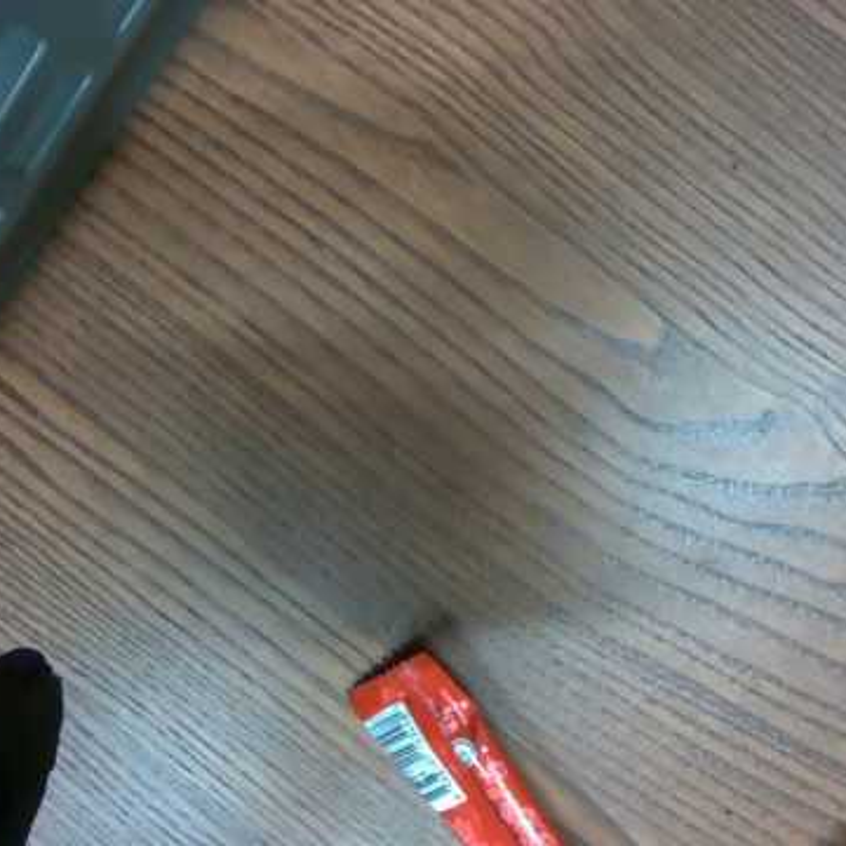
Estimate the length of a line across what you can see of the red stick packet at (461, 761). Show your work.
Actual size ≈ 2.6 cm
Edge pixels: (421, 793), (493, 736)
Size in pixels = √((493 − 421)² + (793 − 736)²) = 92 px
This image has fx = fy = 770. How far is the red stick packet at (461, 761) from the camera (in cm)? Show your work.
Depth = focal length × actual size ÷ size in pixels = 770 × 2.6 ÷ 92 = 21.8 cm
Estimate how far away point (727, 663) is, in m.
0.224
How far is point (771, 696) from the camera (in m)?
0.225
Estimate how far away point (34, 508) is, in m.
0.227
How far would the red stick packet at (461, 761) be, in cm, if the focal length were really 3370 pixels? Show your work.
Depth = focal length × actual size ÷ size in pixels = 3370 × 2.6 ÷ 92 = 95.2 cm
